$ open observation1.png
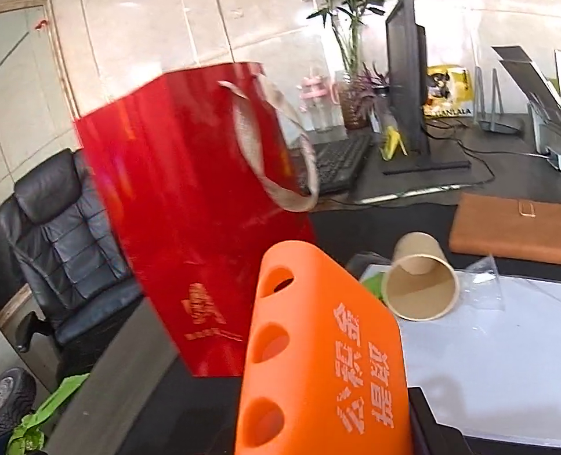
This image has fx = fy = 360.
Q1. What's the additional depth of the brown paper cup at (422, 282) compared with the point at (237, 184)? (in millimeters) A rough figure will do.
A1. 58

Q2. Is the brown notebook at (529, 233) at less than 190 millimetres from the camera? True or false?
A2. False.

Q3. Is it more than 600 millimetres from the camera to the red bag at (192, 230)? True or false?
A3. False.

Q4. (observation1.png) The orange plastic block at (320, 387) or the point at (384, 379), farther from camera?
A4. point at (384, 379)

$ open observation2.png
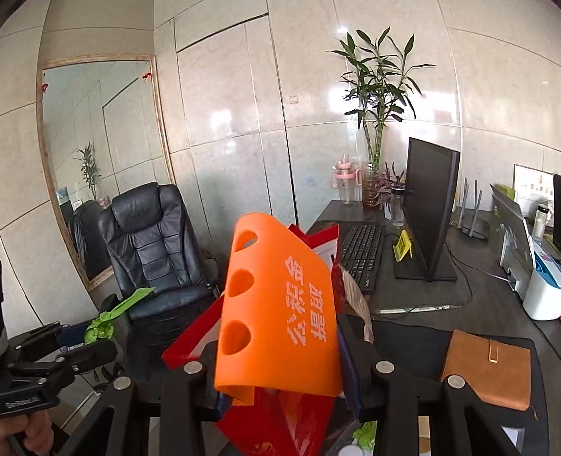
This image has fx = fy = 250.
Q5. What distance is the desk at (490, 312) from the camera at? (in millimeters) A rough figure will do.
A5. 430

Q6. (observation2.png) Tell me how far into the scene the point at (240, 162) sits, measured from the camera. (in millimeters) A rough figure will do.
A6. 1603

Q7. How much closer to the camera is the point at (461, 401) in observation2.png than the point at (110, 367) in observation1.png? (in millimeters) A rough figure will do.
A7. 384

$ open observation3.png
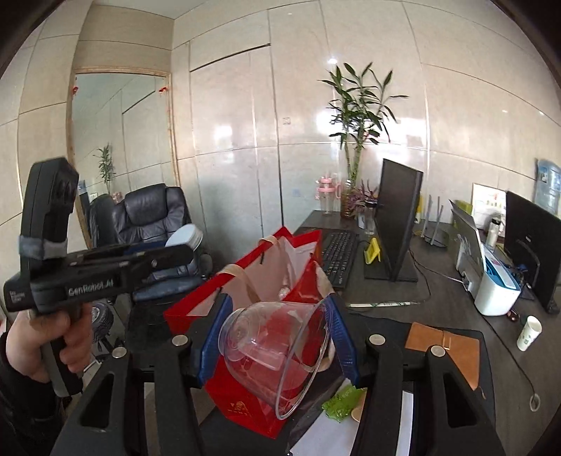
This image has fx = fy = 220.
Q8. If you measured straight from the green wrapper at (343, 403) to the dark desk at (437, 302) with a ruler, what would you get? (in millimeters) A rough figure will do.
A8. 463

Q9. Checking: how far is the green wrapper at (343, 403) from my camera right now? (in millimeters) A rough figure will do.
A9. 293

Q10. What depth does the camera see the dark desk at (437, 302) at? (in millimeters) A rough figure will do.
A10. 522

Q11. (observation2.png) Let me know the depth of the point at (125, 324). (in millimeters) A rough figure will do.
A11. 1316

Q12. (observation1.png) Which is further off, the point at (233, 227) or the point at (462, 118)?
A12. point at (462, 118)

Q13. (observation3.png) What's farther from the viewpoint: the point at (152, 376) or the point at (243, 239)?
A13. point at (243, 239)

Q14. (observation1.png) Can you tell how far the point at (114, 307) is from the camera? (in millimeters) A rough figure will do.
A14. 1268

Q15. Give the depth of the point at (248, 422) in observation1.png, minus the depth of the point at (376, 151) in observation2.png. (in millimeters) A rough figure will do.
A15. -1068

